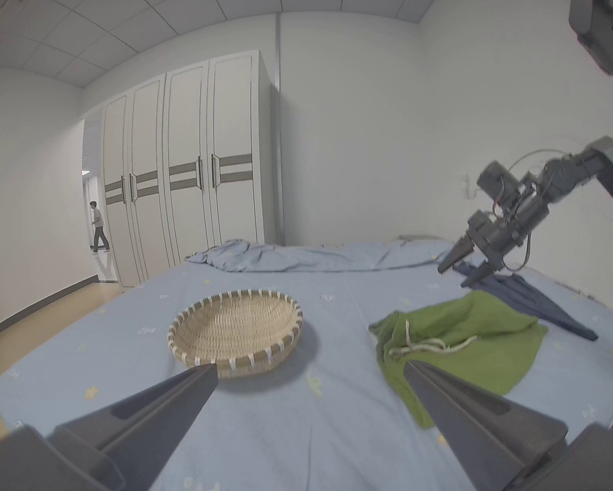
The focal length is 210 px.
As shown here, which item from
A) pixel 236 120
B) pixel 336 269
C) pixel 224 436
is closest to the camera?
pixel 224 436

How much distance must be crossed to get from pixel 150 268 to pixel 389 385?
1904 mm

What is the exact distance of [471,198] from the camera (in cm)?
127.2

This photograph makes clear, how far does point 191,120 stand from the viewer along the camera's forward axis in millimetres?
1299

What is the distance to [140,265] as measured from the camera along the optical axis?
4.881 feet

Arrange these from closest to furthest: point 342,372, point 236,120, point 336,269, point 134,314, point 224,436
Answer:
point 224,436
point 342,372
point 134,314
point 336,269
point 236,120

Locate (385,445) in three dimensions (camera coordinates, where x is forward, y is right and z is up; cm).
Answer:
(17.7, 10.0, -25.0)

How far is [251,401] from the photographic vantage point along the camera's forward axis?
259mm

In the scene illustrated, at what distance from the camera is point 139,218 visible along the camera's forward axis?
1420 mm

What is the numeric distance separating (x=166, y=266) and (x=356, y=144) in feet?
6.47

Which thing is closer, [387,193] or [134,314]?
[134,314]

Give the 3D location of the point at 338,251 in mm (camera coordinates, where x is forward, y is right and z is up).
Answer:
(1051, 162, -27)

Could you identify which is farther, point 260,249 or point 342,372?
point 260,249

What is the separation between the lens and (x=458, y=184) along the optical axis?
1.45m

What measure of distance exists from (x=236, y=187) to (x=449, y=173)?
1.77 meters

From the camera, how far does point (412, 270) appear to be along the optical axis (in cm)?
86.4

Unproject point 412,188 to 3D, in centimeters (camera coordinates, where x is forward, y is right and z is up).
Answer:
(186.5, 103.7, 57.4)

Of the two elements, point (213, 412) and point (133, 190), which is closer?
point (213, 412)

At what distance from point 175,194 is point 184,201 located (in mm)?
98

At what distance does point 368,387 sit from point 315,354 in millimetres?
127

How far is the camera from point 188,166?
1.36 metres

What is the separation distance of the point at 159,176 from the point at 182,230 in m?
0.47

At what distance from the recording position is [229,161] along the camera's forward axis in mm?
1360
